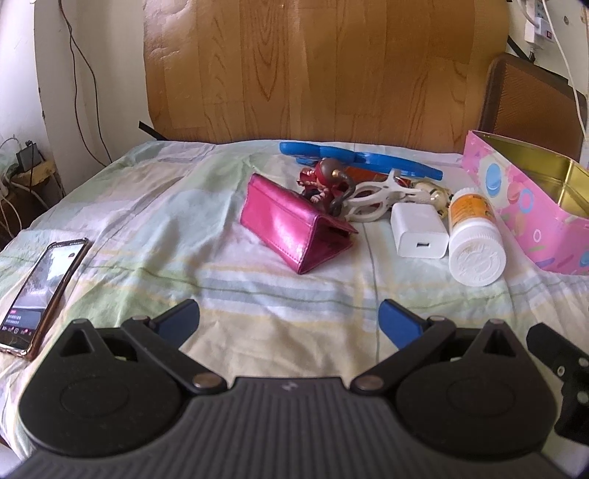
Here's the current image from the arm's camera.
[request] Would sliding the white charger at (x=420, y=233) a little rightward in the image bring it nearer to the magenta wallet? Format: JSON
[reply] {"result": "no"}
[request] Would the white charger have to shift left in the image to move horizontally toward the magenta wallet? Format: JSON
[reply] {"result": "yes"}
